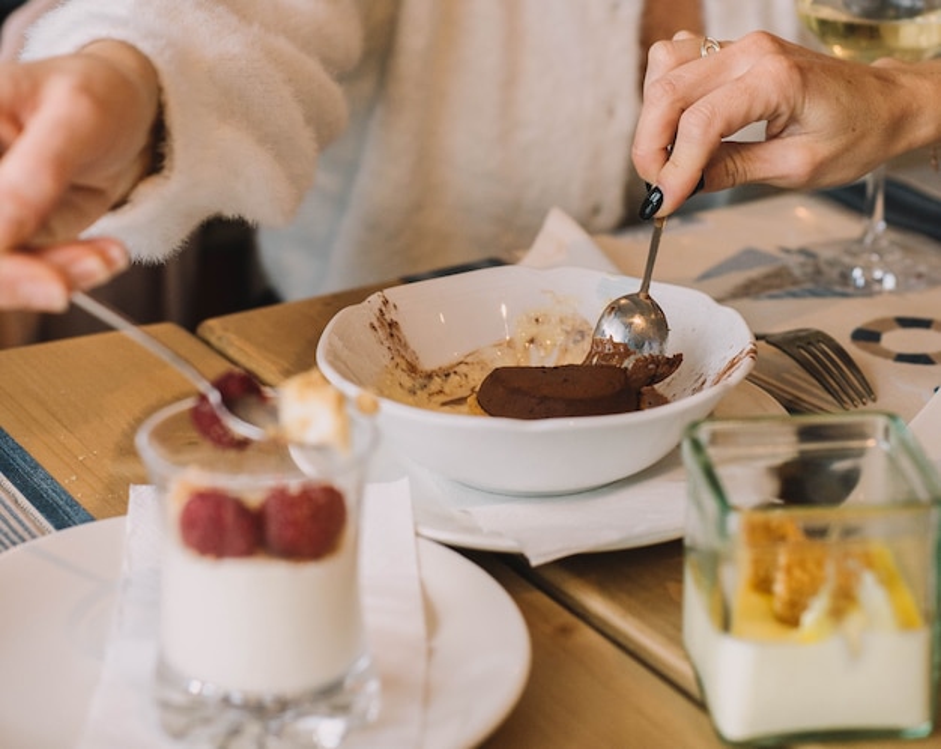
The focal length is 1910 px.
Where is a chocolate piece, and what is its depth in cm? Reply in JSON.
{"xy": [558, 391], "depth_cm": 70.7}
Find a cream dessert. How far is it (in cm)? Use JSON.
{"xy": [263, 563], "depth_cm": 55.8}
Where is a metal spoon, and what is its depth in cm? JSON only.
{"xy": [184, 367], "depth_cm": 59.2}
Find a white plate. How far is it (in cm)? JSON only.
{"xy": [469, 534], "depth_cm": 67.2}
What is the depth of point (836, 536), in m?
0.57
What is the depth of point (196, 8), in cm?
88.9
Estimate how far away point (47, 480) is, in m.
0.74
